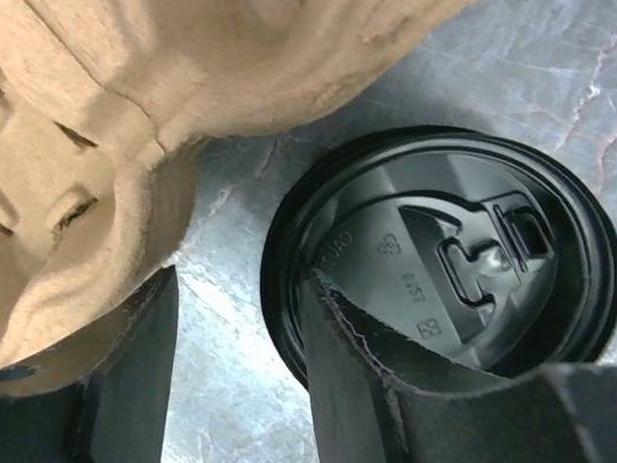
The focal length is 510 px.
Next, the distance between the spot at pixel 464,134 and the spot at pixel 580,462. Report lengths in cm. Just about 12.5 cm.
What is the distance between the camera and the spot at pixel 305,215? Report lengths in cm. It's roughly 15.2 cm from the lens.
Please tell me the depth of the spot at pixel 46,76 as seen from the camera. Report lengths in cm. The depth is 10.4 cm.
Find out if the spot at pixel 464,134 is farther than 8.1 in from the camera no
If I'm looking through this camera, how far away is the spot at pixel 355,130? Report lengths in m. I'd say 0.179 m.
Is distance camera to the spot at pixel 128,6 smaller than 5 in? yes
